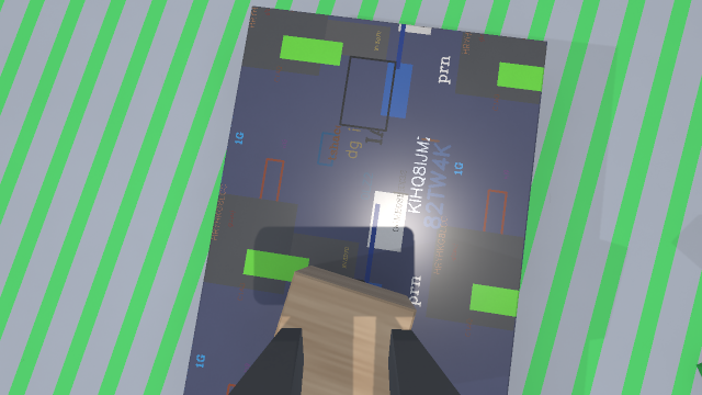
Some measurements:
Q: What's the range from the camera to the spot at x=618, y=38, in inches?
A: 9.5 in
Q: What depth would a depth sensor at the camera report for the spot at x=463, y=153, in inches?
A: 8.0 in
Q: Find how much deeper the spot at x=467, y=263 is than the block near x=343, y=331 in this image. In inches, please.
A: 1.7 in
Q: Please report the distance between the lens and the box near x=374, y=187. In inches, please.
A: 8.0 in
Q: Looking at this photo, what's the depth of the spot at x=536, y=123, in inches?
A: 8.0 in
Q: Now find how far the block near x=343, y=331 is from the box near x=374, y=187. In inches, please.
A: 2.8 in
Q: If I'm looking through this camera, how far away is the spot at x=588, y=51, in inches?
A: 9.5 in
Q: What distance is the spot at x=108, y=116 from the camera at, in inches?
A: 9.8 in
